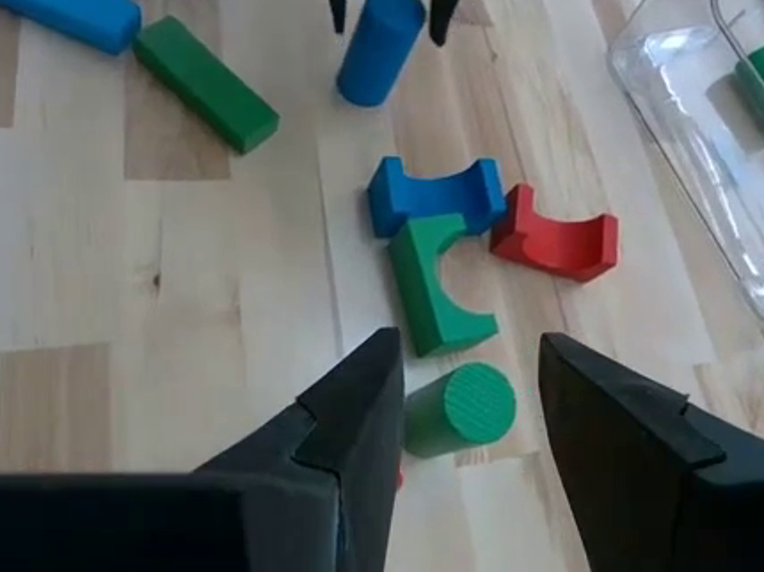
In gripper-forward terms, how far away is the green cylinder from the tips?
0.08 m
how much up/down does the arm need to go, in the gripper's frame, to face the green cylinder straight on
0.07 m down
